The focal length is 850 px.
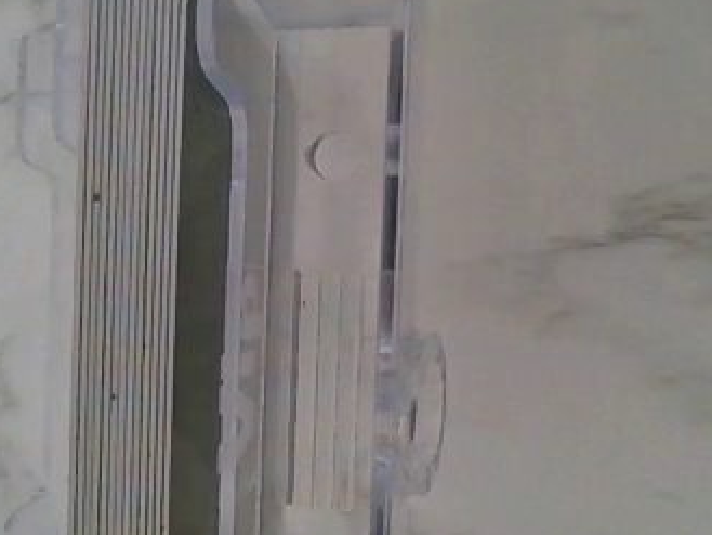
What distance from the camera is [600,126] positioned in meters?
0.169

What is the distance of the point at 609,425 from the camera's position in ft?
0.551

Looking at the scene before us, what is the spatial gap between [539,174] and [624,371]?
1.69 inches

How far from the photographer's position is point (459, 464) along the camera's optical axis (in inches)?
7.03

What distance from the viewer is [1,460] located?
0.222 meters

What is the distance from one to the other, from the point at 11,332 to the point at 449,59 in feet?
0.429

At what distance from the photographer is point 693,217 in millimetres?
163

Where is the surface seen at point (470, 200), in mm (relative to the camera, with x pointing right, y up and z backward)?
(24, 14, -178)

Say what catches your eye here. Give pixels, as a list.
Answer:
- cards (135, 308)

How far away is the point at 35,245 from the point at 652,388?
0.501ft

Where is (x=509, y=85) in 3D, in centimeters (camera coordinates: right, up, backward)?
(3.2, 3.7, -17.6)

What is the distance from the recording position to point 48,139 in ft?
0.715

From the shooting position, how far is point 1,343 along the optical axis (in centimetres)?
22.2

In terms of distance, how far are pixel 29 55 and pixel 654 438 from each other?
176 millimetres

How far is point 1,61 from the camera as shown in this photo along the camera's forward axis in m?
0.223
